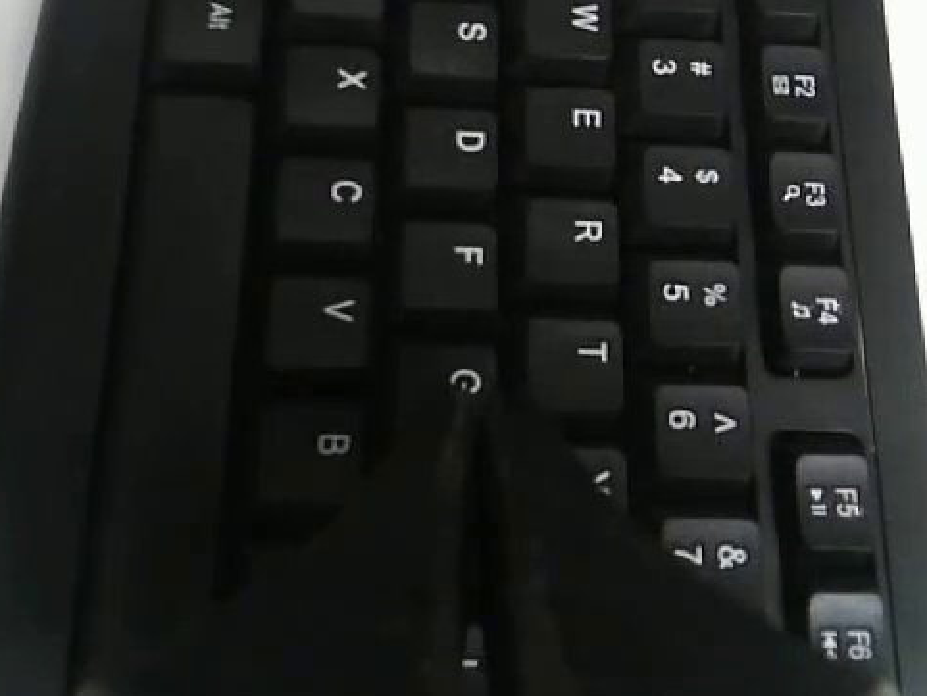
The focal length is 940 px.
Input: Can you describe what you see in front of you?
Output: I see a close-up of a black computer keyboard, turned sideways so its letters read from top to bottom, with a bright white area beyond its edges. My dark gripper reaches in from the bottom, with its tips by the G key and some of the keys hidden behind it.
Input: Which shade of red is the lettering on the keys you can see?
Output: It isn't red; the lettering is white.
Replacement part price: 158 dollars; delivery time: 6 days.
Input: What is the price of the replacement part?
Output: 158 dollars
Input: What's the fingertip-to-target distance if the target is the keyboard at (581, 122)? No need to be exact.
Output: 6 centimeters
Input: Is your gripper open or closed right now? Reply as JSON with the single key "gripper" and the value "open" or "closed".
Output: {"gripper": "closed"}
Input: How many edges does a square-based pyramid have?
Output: Eight edges
